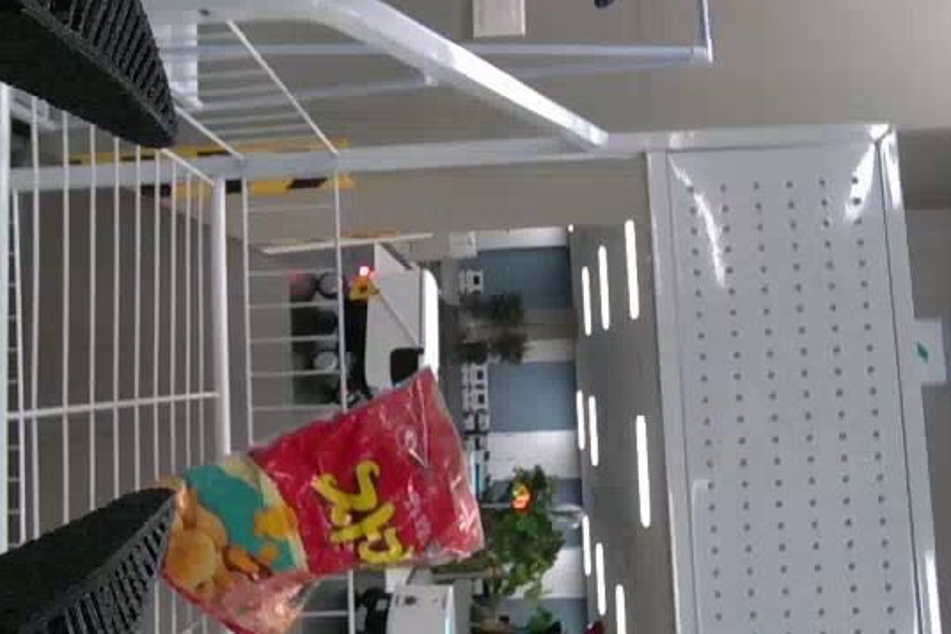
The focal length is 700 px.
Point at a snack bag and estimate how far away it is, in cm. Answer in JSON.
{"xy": [364, 487], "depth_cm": 43.5}
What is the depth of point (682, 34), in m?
1.554
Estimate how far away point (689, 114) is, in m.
1.534
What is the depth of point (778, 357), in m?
0.522
